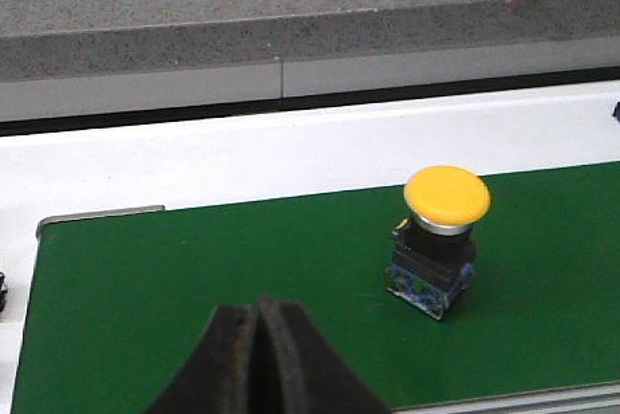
Would it be a mistake to describe the yellow button at [446, 194] as being to the left of the green conveyor belt at [571, 304] in this photo? -> No.
Would shoving the green conveyor belt at [571, 304] leftward bring it closer to the middle of the picture? -> Yes.
